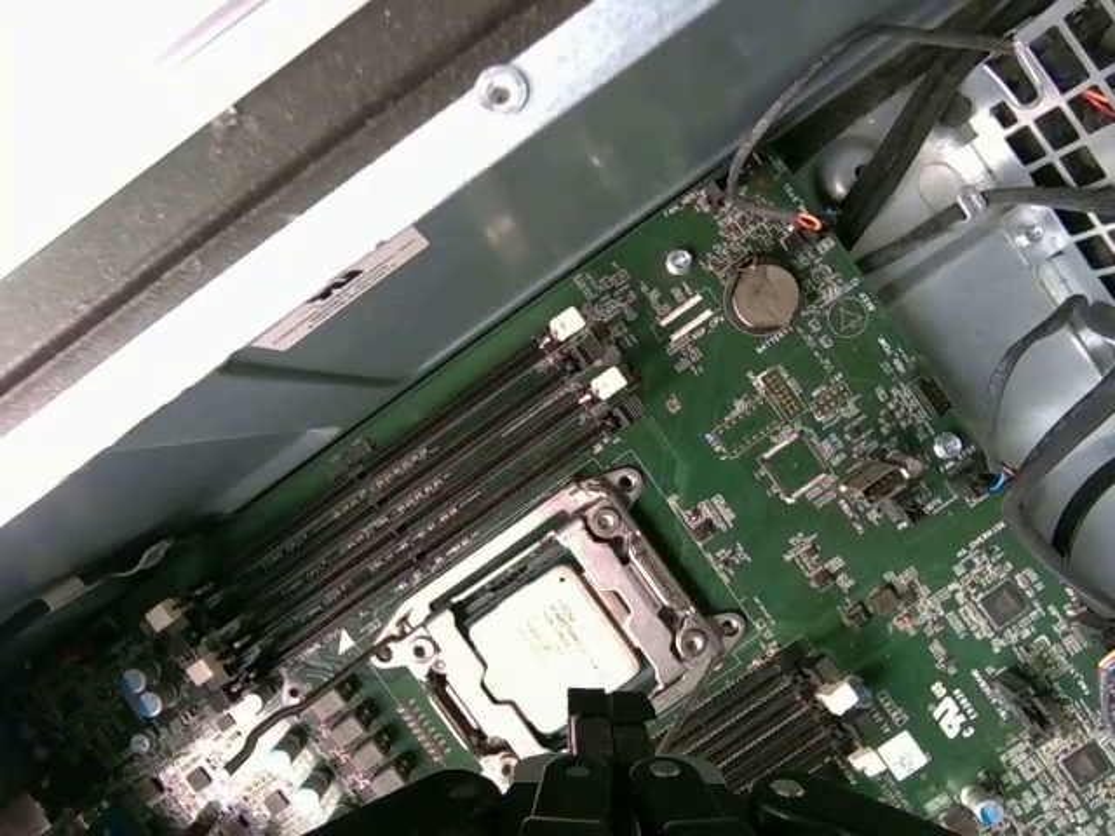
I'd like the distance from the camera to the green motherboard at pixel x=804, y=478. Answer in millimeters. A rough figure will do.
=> 214
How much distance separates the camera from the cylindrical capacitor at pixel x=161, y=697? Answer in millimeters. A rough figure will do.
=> 217
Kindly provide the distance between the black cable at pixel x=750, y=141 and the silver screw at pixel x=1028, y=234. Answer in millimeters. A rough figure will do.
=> 112
